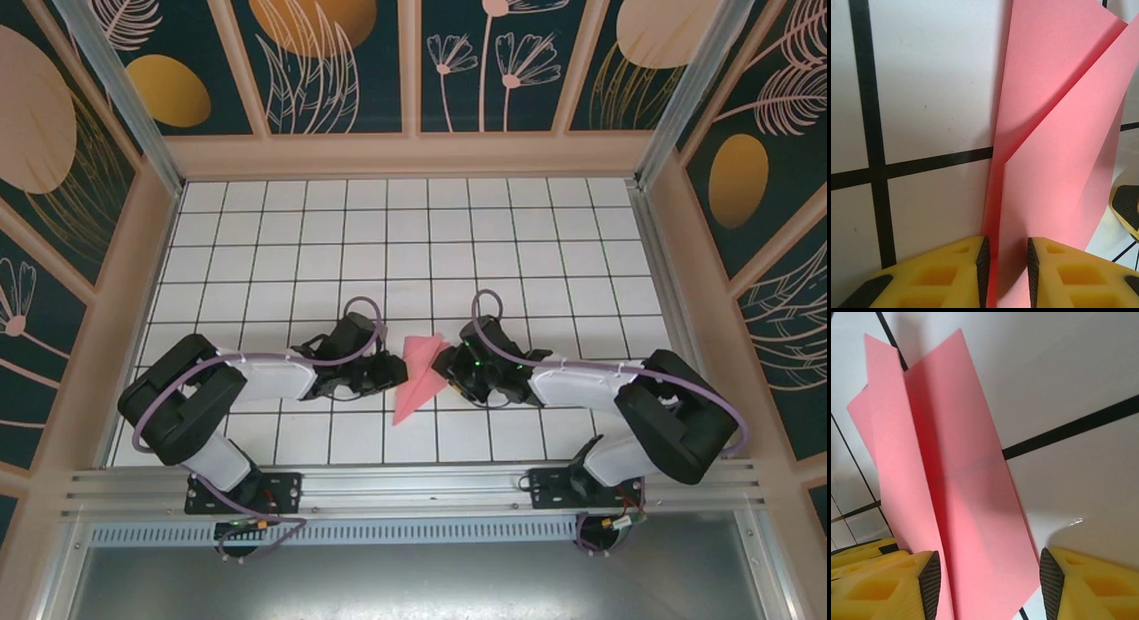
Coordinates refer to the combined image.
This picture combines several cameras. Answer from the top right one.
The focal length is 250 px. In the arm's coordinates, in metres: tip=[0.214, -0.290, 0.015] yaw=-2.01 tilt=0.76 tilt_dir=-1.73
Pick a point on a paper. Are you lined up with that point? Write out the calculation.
Paper: at (1070, 128)
Spot straight below the gripper: (1008, 247)
Offset right in the image ≈ 0.036 m
Offset up in the image ≈ 0.040 m
Image right, in the arm's axes = (cos(yaw), sin(yaw)) = (cos(-2.01), sin(-2.01)) = (-0.425, -0.905)
Image up, in the arm's axes = (-sin(yaw), cos(yaw)) = (0.905, -0.425)
Move = offset right · image right + offset up · image up = 0.036 · (-0.425, -0.905) + 0.040 · (0.905, -0.425) = (0.021, -0.050) m
Target = tip + move = (0.214, -0.290) + (0.021, -0.050) = (0.235, -0.340) m
Distance to move = √(0.021² + (-0.050)²) = 0.054 m
Lined up (within 0.02 m)? 0.054 ≥ 0.02, so no
